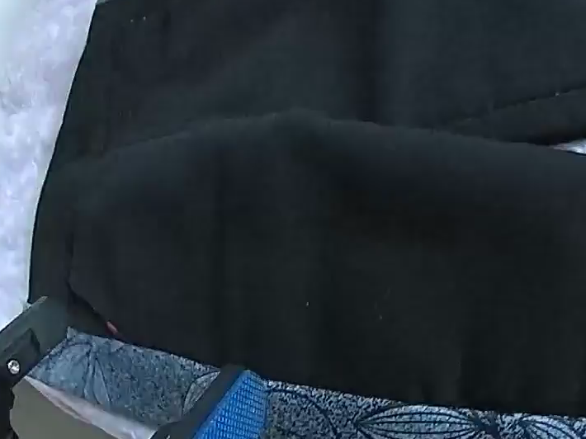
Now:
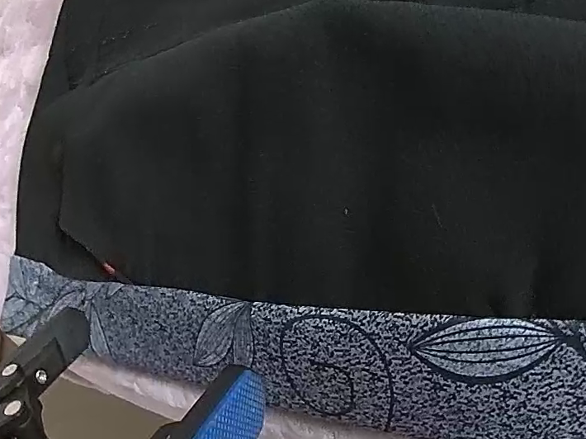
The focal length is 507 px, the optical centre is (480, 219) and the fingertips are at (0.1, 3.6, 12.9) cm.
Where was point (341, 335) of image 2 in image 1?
[302, 408]
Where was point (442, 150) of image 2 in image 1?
[385, 257]
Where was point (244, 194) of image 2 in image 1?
[223, 279]
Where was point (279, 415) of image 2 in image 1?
out of view
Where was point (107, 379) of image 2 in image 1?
[108, 423]
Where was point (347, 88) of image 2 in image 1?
[307, 197]
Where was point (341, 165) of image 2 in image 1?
[301, 263]
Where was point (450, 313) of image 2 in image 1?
[389, 398]
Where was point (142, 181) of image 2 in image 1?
[140, 256]
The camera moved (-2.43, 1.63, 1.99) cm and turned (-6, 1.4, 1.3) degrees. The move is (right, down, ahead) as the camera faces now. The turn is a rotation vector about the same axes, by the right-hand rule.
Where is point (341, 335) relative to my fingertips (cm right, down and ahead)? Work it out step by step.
Match in image 1: (302, 408)
Lens distortion: too large to triangulate
Estimated depth ~ 15.2 cm
Right of the camera ~ -4.3 cm
Down from the camera ~ 3.6 cm
Offset = (right, down, depth) - fingertips = (-4.3, 3.6, 15.2) - (0.1, 3.6, 12.9) = (-4.4, 0.0, 2.3) cm
Between the fingers? no
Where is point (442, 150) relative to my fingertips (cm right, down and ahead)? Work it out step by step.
Match in image 1: (385, 257)
Lens distortion: small
Corrected for the turn = (385, 257) rotated by (6, -1.4, -1.3) degrees = (373, 206)
Disparity in x = 373 - 442 = -69 px
Pixels from centre = 373 - 480 = -107 px
Depth = (focal length * move right - pixels from centre * move ahead) / disparity = (507 * (-2.43) - (-107) * 1.99) / (-69) = (-1232.01 - (-212.93)) / (-69) = -1019.08 / (-69) = 14.8 cm
Right of the camera = (x - centre x) * depth / focal length = (442 - 480) * 14.8 / 507 = -1.1 cm
Down from the camera = (y - centre y) * depth / focal length = (150 - 219) * 14.8 / 507 = -2.0 cm
Offset = (right, down, depth) - fingertips = (-1.1, -2.0, 14.8) - (0.1, 3.6, 12.9) = (-1.2, -5.6, 1.9) cm
Between the fingers? no
